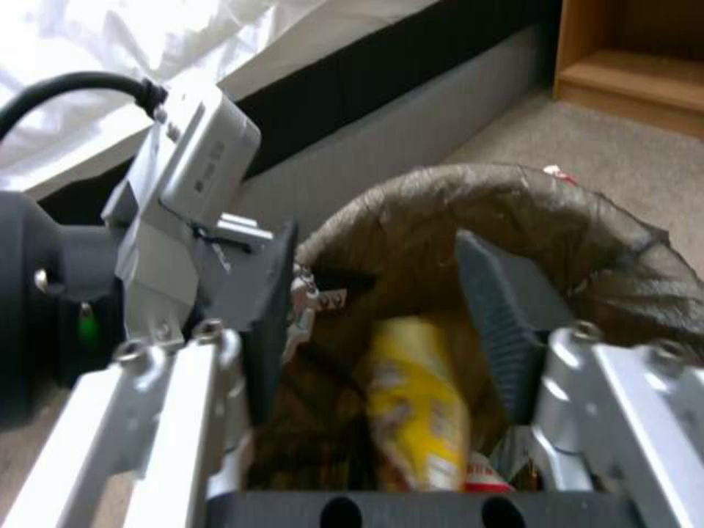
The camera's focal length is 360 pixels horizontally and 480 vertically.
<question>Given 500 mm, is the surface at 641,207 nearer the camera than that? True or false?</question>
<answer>False</answer>
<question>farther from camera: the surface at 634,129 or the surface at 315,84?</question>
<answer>Looks like the surface at 634,129.</answer>
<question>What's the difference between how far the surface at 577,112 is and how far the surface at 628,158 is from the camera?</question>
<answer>About 185 mm.</answer>
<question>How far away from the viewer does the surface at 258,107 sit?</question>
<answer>718 mm or so.</answer>
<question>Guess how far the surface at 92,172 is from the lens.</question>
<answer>Around 590 mm.</answer>
